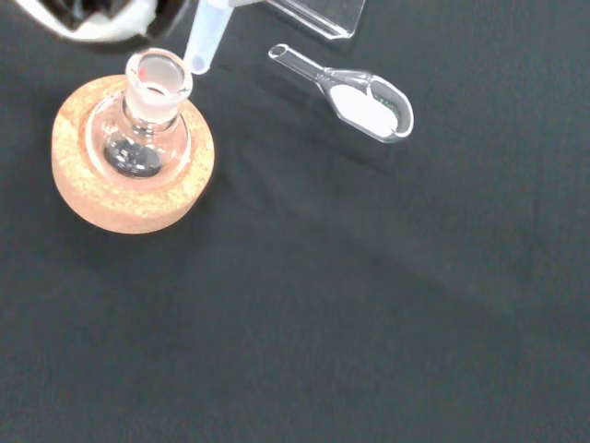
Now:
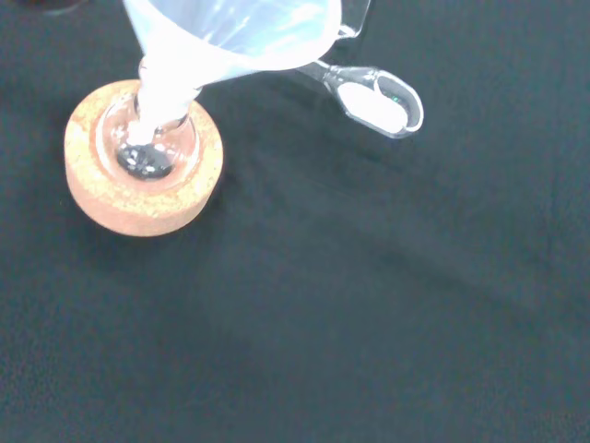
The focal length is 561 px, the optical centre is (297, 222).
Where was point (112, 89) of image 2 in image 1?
[102, 84]
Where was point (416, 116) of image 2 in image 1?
[406, 122]
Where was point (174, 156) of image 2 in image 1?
[165, 155]
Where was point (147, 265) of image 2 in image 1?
[134, 264]
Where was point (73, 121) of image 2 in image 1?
[61, 115]
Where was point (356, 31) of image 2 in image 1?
[349, 32]
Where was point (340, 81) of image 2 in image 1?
[333, 83]
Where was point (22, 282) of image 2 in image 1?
[5, 279]
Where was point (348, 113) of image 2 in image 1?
[339, 116]
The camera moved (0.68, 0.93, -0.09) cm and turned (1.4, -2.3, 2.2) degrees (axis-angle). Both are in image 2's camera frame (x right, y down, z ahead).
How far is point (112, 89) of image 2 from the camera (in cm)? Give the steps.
Same point in image 1: (102, 84)
Lens distortion: small
Without the rotation = (102, 84) rotated by (-1.4, 2.3, -2.2) degrees = (123, 107)
Shift in y = 107 - 89 = 18 px
Pixels from centre = 107 - 222 = -115 px
Depth = (focal length * move down - pixels from centre * move ahead) / shift = (561 * 0.93 - (-115) * (-0.09)) / 18 = (521.73 - 10.35) / 18 = 511.38 / 18 = 28.4 cm
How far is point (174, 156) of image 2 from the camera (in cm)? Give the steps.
Same point in image 1: (165, 155)
Lens distortion: small
Without the rotation = (165, 155) rotated by (-1.4, 2.3, -2.2) degrees = (187, 174)
Shift in y = 174 - 156 = 18 px
Pixels from centre = 174 - 222 = -48 px
Depth = (focal length * move down - pixels from centre * move ahead) / shift = (561 * 0.93 - (-48) * (-0.09)) / 18 = (521.73 - 4.32) / 18 = 517.41 / 18 = 28.7 cm
